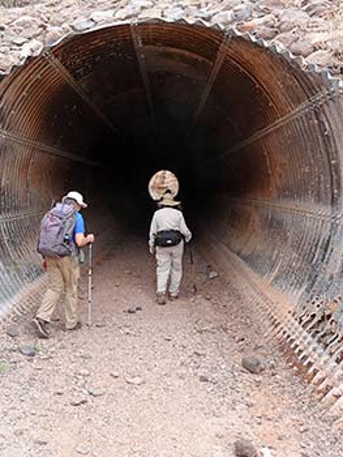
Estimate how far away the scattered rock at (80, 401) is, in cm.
497.7
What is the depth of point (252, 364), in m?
5.773
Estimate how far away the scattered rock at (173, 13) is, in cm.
1093.8
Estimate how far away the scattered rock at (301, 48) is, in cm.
882.0
